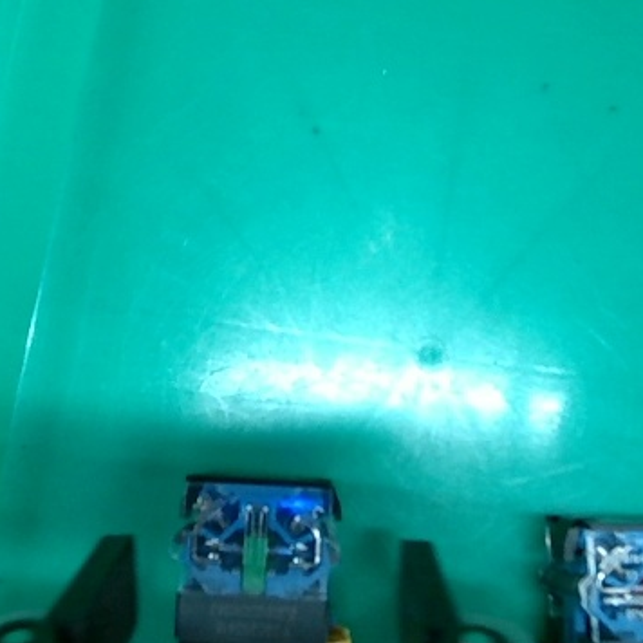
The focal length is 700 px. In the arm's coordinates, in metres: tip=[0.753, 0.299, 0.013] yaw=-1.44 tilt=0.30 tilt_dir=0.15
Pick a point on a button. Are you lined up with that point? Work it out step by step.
Button: pixel (255, 580)
Going straight down, the gripper lands at: (271, 575)
Offset right in the picture ≈ -0.002 m
Offset up in the picture ≈ 0.002 m
Picture right, in the arm's axes = (cos(yaw), sin(yaw)) = (cos(-1.44), sin(-1.44)) = (0.130, -0.991)
Picture up, in the arm's axes = (-sin(yaw), cos(yaw)) = (0.991, 0.130)
Move = offset right * picture right + offset up * picture up = -0.002 * (0.130, -0.991) + 0.002 * (0.991, 0.130) = (0.002, 0.002) m
Target = tip + move = (0.753, 0.299) + (0.002, 0.002) = (0.755, 0.301) m
Distance to move = sqrt(0.002^2 + 0.002^2) = 0.003 m
Lined up (within 0.02 m)? 0.003 < 0.02, so yes
